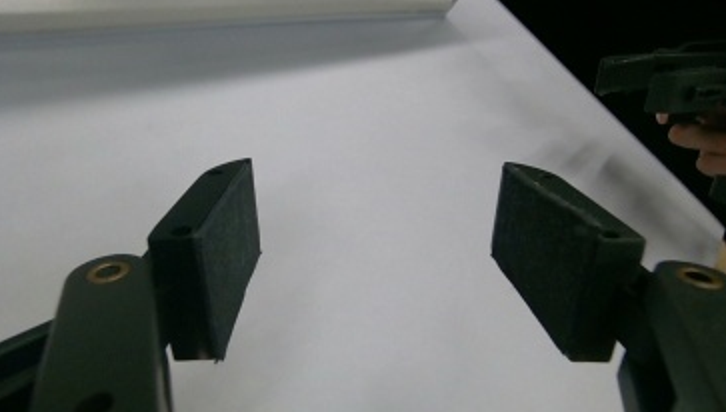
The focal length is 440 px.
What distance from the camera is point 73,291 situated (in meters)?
0.066

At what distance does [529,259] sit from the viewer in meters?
0.101

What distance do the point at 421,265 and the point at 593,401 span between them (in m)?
0.112

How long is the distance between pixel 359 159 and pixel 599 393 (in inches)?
6.92

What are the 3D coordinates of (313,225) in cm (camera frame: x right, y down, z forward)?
(-2.3, 0.9, 19.9)

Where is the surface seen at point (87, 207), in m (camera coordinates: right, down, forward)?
(-0.100, 0.000, 0.154)

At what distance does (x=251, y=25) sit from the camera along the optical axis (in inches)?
10.12

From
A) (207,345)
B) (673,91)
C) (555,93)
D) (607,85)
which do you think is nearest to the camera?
(207,345)

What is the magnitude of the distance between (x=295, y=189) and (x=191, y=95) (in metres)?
0.069

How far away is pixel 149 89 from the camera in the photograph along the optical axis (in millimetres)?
197

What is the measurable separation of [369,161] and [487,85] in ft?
0.596

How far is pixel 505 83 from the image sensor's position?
394 millimetres

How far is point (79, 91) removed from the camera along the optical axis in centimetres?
17.8

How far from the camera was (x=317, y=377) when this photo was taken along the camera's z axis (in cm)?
16.0

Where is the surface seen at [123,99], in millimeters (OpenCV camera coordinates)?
(-106, -47, 187)

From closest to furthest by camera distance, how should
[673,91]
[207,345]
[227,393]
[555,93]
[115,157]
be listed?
[207,345], [227,393], [115,157], [673,91], [555,93]

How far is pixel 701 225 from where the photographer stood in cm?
42.9

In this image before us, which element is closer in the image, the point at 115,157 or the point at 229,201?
the point at 229,201

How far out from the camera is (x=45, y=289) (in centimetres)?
13.3

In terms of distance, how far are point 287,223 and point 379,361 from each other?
0.230ft

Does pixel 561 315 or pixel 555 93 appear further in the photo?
pixel 555 93

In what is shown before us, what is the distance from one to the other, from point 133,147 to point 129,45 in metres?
0.064

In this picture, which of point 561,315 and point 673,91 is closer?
point 561,315
